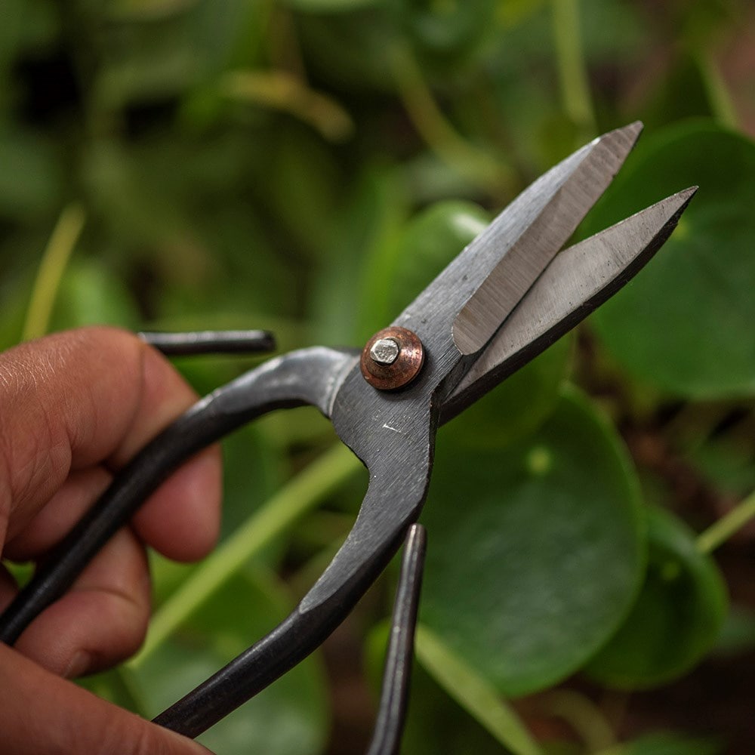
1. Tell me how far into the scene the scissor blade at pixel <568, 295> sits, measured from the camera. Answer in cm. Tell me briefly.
20.8 centimetres.
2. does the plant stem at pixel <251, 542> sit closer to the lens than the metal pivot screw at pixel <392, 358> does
no
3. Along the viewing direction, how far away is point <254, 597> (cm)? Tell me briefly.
28.0 centimetres or so.
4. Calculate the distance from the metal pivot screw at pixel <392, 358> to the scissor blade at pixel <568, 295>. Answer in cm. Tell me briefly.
Roughly 3.3 centimetres in a straight line.
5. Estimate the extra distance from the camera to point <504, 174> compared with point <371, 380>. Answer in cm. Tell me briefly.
It's 12.4 centimetres deeper.
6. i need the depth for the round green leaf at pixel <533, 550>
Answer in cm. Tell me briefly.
About 25.0 centimetres from the camera.
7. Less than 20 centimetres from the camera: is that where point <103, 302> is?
no
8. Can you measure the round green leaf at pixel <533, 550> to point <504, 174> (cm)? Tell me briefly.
Best guess: 13.1 centimetres.
